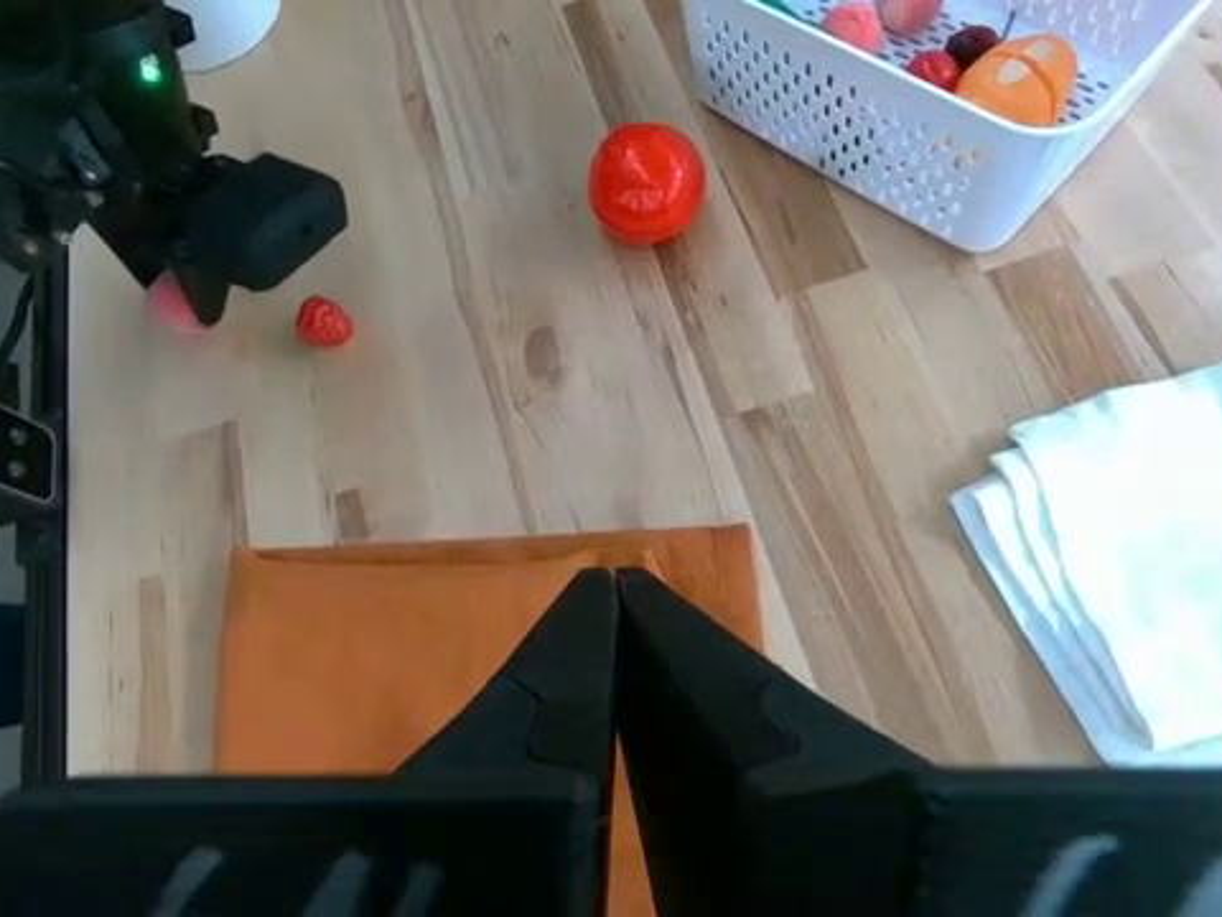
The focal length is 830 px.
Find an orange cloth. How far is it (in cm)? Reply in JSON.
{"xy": [370, 632], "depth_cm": 34.2}
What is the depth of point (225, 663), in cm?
34.9
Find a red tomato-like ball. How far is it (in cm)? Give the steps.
Location: (647, 174)
Edge pixels: (647, 123), (647, 243)
Size in pixels = 243 - 123 = 120 px
Real size ≈ 5.3 cm
Depth = focal length · real size / size in pixels = 830 · 5.3 / 120 = 36.7 cm
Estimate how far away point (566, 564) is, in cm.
33.7
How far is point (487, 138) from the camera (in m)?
0.450
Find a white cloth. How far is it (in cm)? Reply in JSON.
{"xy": [1151, 523], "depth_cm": 30.2}
